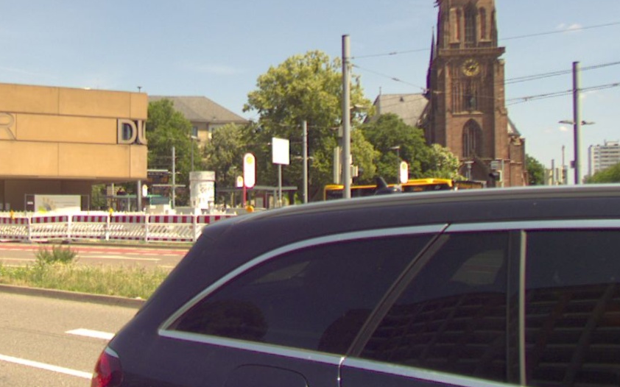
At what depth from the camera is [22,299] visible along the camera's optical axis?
395 inches

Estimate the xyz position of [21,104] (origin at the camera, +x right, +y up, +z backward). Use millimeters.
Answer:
(-14987, 4513, -35716)

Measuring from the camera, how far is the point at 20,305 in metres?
9.67

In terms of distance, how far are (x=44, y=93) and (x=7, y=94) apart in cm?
193

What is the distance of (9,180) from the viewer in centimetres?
3629

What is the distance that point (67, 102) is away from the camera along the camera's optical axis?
37.1 meters

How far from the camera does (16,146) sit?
3554 cm

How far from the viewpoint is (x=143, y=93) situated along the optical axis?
39.6 metres

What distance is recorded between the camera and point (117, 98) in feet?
127

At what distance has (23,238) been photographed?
93.4ft

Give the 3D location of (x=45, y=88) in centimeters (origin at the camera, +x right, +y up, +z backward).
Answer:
(-1398, 537, -3642)

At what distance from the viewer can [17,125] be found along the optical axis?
3558cm

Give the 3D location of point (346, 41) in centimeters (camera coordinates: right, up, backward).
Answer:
(99, 507, -2597)
